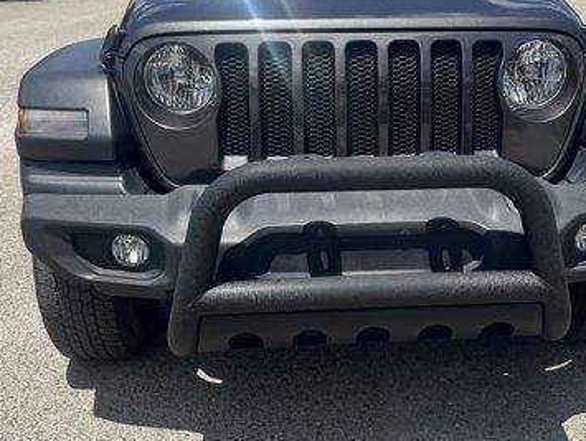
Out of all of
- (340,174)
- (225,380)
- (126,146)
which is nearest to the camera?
(340,174)

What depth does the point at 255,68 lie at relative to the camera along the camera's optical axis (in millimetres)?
2627

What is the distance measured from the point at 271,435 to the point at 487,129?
3.97 ft

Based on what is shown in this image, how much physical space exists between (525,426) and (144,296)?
1.31 m

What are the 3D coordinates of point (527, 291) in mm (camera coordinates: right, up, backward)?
(646, -196, -2412)

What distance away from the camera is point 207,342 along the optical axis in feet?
8.49

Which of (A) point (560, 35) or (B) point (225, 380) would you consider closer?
(A) point (560, 35)

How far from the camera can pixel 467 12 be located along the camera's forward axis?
8.75 ft

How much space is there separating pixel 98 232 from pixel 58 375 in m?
0.98

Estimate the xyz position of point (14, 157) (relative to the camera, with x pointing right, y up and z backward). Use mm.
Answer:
(-1960, 449, -6403)

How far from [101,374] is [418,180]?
5.26ft

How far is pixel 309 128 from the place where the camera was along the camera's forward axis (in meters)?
2.69

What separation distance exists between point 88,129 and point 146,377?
1.05 metres

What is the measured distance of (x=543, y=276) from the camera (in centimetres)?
241

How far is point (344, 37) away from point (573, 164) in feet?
2.74

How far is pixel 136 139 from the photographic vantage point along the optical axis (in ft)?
9.16

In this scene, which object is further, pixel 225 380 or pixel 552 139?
pixel 225 380

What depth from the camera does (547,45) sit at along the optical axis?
2651 mm

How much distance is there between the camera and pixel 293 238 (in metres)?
2.49

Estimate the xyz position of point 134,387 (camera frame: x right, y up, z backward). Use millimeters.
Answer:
(-562, -592, -3262)

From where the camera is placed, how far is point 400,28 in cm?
261

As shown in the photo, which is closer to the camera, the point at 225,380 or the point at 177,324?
the point at 177,324

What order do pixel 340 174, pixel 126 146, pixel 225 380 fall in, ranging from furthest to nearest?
pixel 225 380 > pixel 126 146 > pixel 340 174
